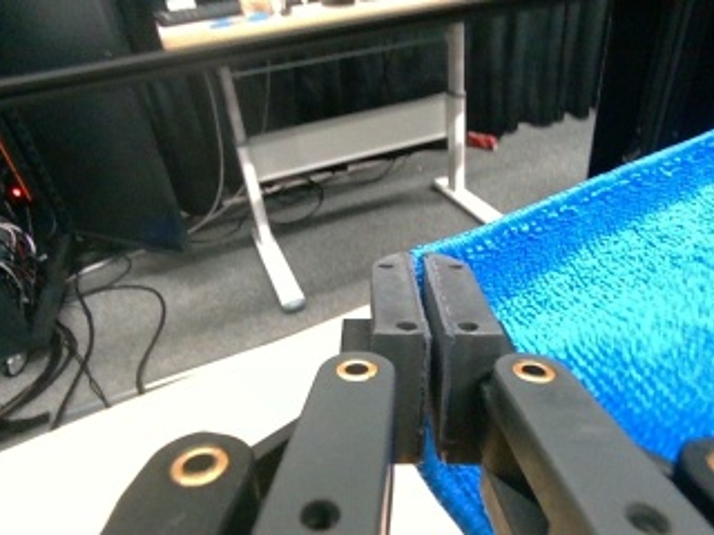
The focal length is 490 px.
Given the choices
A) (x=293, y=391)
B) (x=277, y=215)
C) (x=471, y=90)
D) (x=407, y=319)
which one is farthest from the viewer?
(x=471, y=90)

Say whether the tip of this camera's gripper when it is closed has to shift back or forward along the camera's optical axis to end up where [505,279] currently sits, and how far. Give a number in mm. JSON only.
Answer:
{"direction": "forward", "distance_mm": 39}

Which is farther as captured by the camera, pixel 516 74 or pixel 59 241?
pixel 516 74

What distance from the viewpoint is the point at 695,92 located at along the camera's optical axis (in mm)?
1226

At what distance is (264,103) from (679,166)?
1724 millimetres

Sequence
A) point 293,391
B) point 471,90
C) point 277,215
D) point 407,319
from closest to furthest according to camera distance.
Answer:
point 407,319 → point 293,391 → point 277,215 → point 471,90

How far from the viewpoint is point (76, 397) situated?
4.034 feet

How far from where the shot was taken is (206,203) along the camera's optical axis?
189.9 centimetres

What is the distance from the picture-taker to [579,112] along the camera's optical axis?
7.891 ft

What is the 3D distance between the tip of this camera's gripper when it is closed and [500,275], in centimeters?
5.1

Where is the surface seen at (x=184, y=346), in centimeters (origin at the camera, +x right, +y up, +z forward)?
(-47.9, -22.0, 135.4)

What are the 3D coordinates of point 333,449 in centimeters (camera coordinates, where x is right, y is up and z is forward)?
(-0.3, -2.1, 5.7)

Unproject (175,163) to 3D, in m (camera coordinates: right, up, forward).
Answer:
(-0.663, 0.379, 1.783)

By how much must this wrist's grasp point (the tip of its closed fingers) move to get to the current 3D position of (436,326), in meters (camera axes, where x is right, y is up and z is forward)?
(0.002, -0.003, -0.026)

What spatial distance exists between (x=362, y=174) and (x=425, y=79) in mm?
480

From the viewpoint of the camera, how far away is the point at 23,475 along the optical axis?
12.08 inches

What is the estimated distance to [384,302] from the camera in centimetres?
9.2

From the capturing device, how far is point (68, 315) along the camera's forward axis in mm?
1505

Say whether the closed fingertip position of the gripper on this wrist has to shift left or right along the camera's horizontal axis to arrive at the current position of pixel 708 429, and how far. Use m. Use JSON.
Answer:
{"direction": "right", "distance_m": 0.089}

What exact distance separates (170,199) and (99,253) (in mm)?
624

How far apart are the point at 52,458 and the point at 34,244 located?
1414 mm

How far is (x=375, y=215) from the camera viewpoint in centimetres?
181.2

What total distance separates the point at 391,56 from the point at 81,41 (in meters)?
1.134

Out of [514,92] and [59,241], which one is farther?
[514,92]

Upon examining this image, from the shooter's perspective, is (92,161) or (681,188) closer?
(681,188)

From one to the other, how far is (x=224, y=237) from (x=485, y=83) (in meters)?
1.350

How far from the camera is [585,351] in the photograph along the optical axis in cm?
14.6
